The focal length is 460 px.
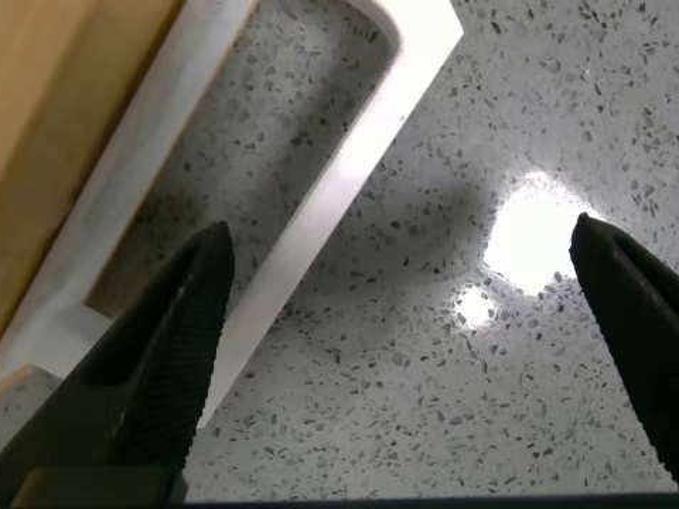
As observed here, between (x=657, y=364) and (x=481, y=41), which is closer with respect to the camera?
(x=657, y=364)

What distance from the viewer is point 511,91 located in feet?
0.51

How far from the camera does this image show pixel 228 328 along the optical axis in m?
0.13

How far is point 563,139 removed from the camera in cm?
15.8

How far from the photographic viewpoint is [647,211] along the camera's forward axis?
0.16 metres

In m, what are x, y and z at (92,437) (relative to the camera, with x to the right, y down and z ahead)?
(-0.035, 0.026, 0.066)

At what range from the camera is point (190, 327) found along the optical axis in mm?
92

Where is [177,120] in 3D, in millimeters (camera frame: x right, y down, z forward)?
(-44, -37, 128)

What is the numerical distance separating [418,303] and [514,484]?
9.1cm

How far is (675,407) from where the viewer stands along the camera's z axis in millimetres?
78

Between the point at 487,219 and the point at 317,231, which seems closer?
the point at 317,231

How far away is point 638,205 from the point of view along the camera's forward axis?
0.532 feet

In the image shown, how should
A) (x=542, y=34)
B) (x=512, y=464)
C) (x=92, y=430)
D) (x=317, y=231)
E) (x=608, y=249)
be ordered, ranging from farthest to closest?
1. (x=512, y=464)
2. (x=542, y=34)
3. (x=317, y=231)
4. (x=608, y=249)
5. (x=92, y=430)

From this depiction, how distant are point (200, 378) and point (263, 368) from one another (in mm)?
82

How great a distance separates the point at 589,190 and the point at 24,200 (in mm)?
169

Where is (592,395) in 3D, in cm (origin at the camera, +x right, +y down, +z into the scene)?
(10.2, 5.7, 17.8)

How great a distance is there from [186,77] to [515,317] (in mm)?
138

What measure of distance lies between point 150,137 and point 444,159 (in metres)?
0.10

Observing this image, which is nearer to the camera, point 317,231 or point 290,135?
point 317,231

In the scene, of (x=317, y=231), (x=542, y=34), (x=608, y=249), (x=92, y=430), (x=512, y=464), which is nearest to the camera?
(x=92, y=430)

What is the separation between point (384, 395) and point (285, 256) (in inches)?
3.27

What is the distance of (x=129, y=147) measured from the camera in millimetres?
118

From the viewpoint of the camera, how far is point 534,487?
18.7cm
